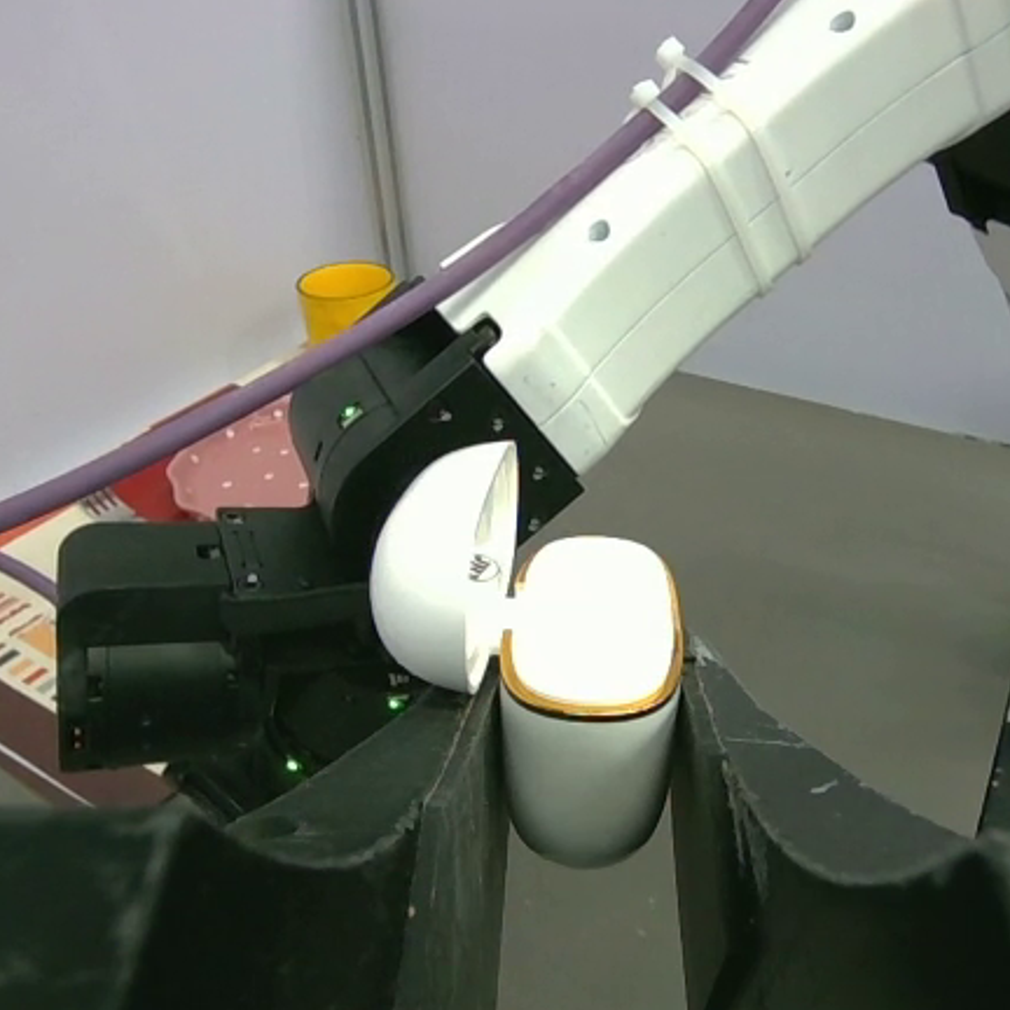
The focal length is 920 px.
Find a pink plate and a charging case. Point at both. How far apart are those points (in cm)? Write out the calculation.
Pink plate: at (241, 466), depth: about 72.8 cm
Charging case: at (585, 627), depth: about 11.4 cm
Difference in the image plane: about 28.2 cm
Depth difference = 72.8 - 11.4 = 61.4 cm
Total distance = sqrt(difference in the image plane^2 + depth difference^2) = sqrt(28.2^2 + 61.4^2) = 67.6 cm
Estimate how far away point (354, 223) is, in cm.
99.3
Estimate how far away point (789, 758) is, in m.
0.094
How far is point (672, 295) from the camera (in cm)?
25.3
